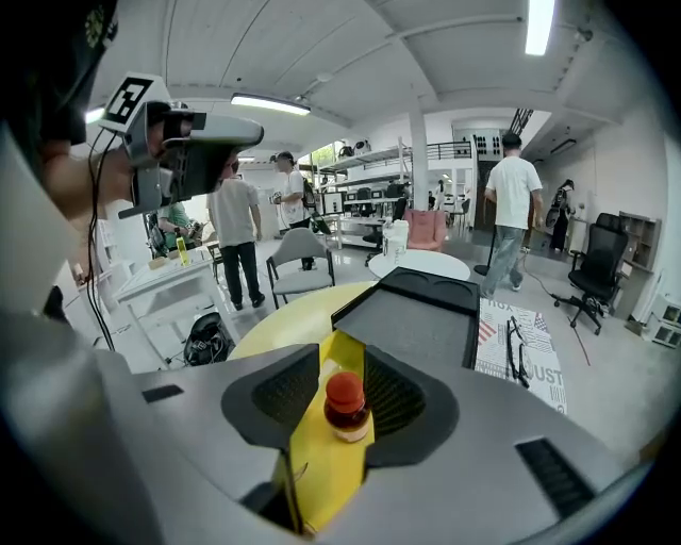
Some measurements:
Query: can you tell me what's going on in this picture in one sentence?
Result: a gripper is positioned around a small red-capped bottle in a bright workshop-like room with tables, chairs and several people in the background.
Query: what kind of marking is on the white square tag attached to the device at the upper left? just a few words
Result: black and white square code pattern
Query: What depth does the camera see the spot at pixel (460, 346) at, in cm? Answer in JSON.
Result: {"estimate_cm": 18}
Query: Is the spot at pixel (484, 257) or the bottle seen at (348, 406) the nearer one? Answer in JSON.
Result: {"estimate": "bottle seen at (348, 406)"}
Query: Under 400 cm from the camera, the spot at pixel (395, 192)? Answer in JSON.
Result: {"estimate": true}
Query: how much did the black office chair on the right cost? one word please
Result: unknown
